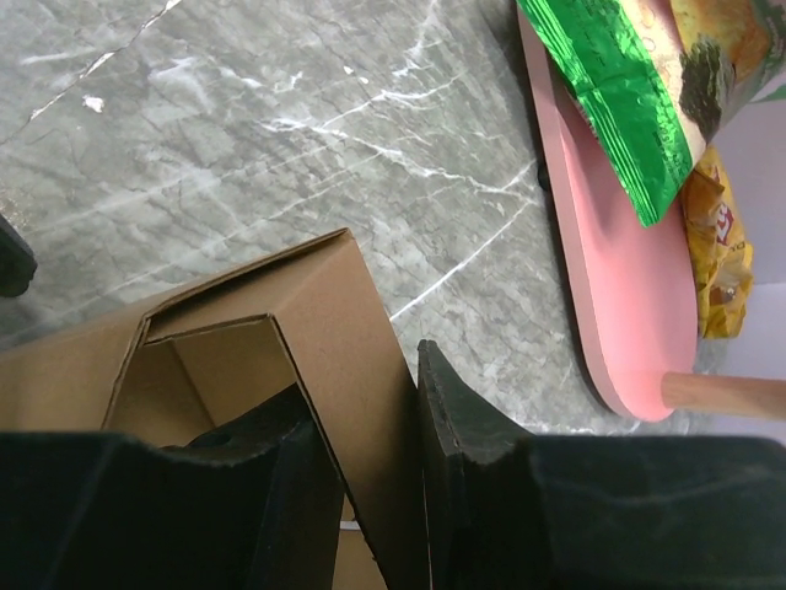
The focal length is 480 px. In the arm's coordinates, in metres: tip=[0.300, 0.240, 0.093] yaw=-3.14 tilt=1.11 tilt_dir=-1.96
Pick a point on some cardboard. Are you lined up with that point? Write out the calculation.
Cardboard: pixel (173, 365)
Spot straight below the gripper: (275, 348)
Error right in the picture ≈ -0.045 m
Error up in the picture ≈ -0.006 m
Picture right, in the arm's axes = (cos(yaw), sin(yaw)) = (cos(-3.14), sin(-3.14)) = (-1.000, -0.002)
Picture up, in the arm's axes = (-sin(yaw), cos(yaw)) = (0.002, -1.000)
Move = error right × picture right + error up × picture up = -0.045 × (-1.000, -0.002) + (-0.006) × (0.002, -1.000) = (0.045, 0.006) m
New position = tip + move = (0.300, 0.240) + (0.045, 0.006) = (0.345, 0.246) m
Distance to move = √(0.045² + 0.006²) = 0.045 m
Lined up (within 0.02 m)? 0.045 ≥ 0.02, so no
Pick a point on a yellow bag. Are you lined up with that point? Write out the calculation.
Yellow bag: pixel (721, 252)
Spot straight below the gripper: (275, 348)
Error right in the picture ≈ 0.433 m
Error up in the picture ≈ 0.088 m
Picture right, in the arm's axes = (cos(yaw), sin(yaw)) = (cos(-3.14), sin(-3.14)) = (-1.000, -0.002)
Picture up, in the arm's axes = (-sin(yaw), cos(yaw)) = (0.002, -1.000)
Move = error right × picture right + error up × picture up = 0.433 × (-1.000, -0.002) + 0.088 × (0.002, -1.000) = (-0.433, -0.089) m
New position = tip + move = (0.300, 0.240) + (-0.433, -0.089) = (-0.133, 0.151) m
Distance to move = √((-0.433)² + (-0.089)²) = 0.442 m
Lined up (within 0.02 m)? 0.442 ≥ 0.02, so no
